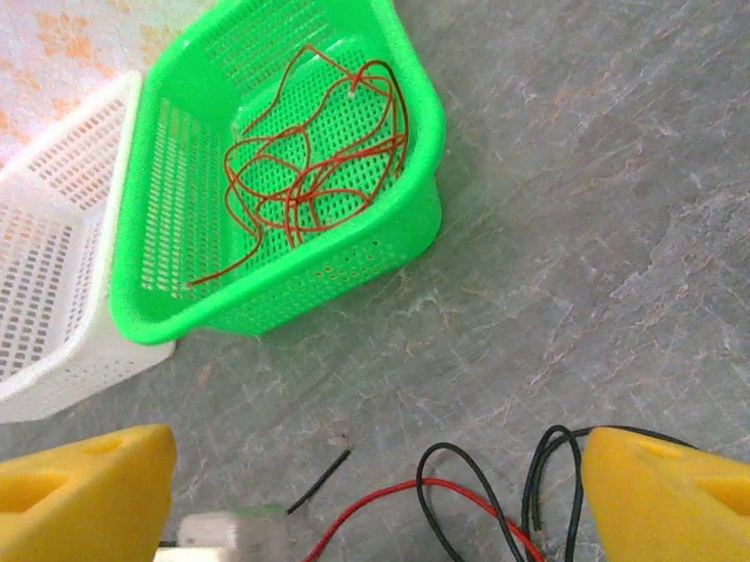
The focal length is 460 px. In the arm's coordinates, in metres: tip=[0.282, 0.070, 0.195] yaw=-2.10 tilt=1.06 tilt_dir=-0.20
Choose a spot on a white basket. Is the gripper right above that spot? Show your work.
White basket: at (63, 350)
Spot straight below the gripper: (560, 498)
Offset right in the image ≈ -0.287 m
Offset up in the image ≈ 0.095 m
Image right, in the arm's axes = (cos(yaw), sin(yaw)) = (cos(-2.10), sin(-2.10)) = (-0.505, -0.863)
Image up, in the arm's axes = (-sin(yaw), cos(yaw)) = (0.863, -0.505)
Move = offset right · image right + offset up · image up = -0.287 · (-0.505, -0.863) + 0.095 · (0.863, -0.505) = (0.227, 0.200) m
Target = tip + move = (0.282, 0.070) + (0.227, 0.200) = (0.509, 0.270) m
Distance to move = √(0.227² + 0.200²) = 0.303 m
Lined up (within 0.02 m)? 0.303 ≥ 0.02, so no
